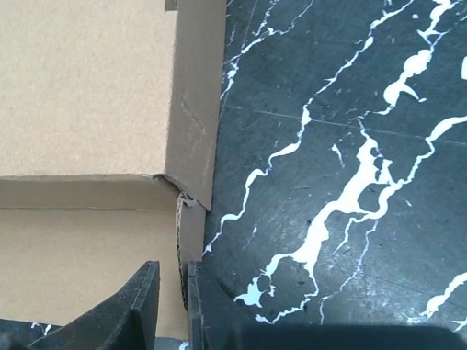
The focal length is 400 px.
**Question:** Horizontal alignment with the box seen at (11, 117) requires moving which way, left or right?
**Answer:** left

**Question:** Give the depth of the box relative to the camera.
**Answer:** about 152 millimetres

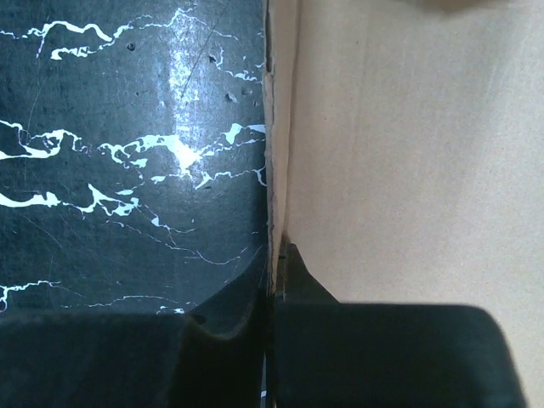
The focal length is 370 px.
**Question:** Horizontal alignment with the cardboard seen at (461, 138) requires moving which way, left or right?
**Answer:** right

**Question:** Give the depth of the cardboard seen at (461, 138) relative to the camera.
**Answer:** about 136 millimetres

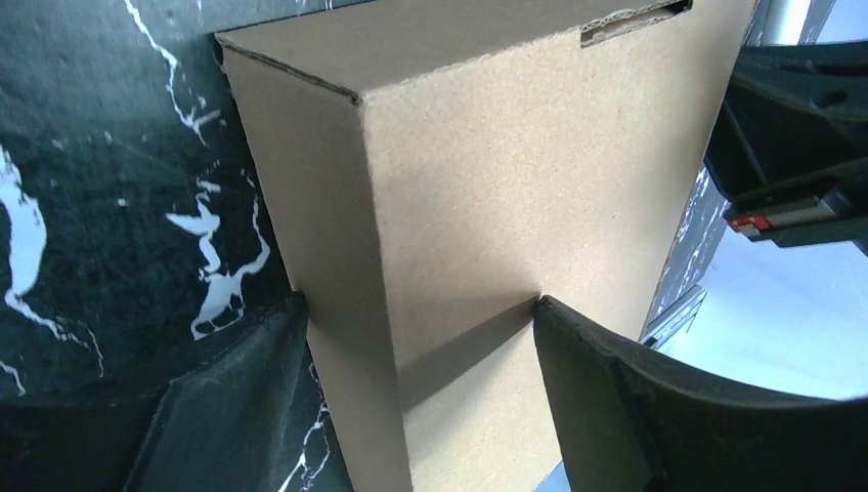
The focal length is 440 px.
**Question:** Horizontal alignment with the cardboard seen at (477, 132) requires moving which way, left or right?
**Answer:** right

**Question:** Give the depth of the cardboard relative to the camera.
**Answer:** about 93 millimetres

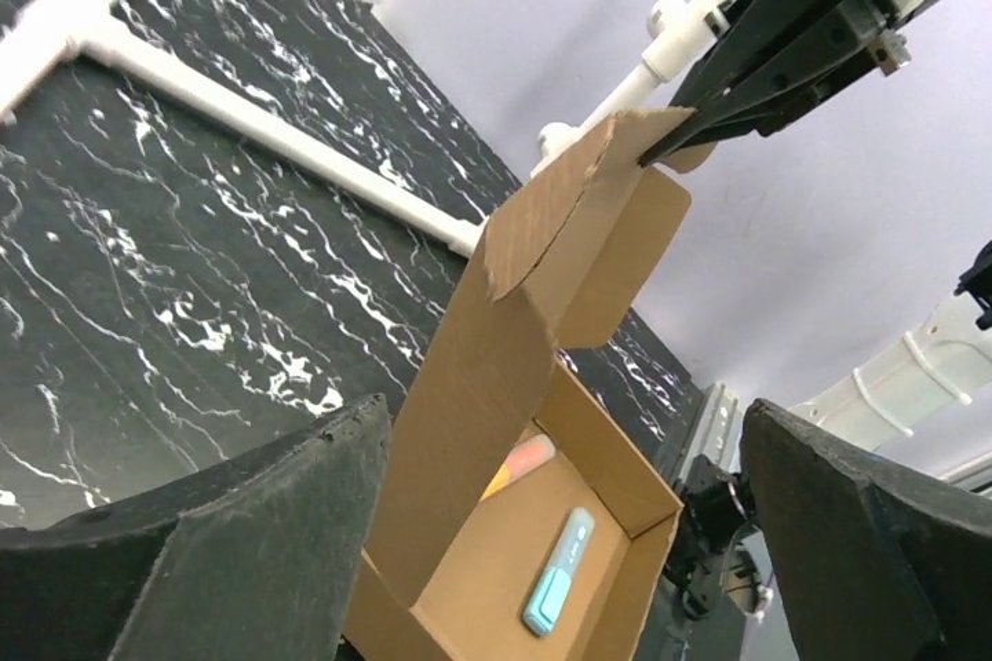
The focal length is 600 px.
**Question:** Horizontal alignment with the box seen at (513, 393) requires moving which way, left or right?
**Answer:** left

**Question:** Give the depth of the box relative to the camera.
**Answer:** about 235 millimetres

